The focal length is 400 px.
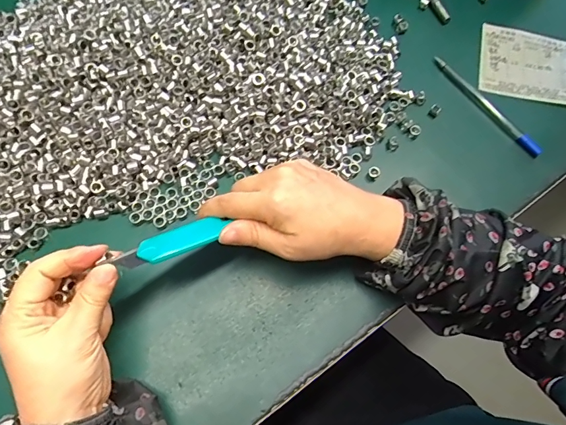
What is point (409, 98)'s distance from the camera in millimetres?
403

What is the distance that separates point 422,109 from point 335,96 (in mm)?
92

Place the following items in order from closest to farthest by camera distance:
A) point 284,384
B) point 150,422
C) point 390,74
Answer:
1. point 150,422
2. point 284,384
3. point 390,74

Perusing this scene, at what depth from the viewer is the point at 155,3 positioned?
1.349ft

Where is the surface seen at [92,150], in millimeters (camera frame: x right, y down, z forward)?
(-167, -55, 351)

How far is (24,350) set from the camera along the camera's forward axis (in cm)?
23.5

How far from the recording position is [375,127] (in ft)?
1.266

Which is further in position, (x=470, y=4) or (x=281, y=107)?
(x=470, y=4)

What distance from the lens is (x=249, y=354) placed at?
12.43 inches

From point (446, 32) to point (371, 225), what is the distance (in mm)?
291

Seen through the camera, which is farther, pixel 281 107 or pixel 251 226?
pixel 281 107

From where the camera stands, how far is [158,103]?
1.201 ft

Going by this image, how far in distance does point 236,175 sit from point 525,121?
28.8cm

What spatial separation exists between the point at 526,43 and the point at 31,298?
1.724ft

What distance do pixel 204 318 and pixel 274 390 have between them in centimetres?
7.8

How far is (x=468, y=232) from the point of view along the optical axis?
0.296 meters

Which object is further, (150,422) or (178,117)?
(178,117)

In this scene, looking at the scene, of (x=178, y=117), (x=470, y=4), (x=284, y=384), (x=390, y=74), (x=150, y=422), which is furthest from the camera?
(x=470, y=4)

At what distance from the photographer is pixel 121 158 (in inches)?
13.78

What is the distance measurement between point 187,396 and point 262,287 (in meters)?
0.100

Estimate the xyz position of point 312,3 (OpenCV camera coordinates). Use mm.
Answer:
(32, -229, 440)

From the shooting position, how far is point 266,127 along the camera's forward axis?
37.0cm

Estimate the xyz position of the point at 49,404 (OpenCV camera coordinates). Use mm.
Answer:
(-135, 111, 232)
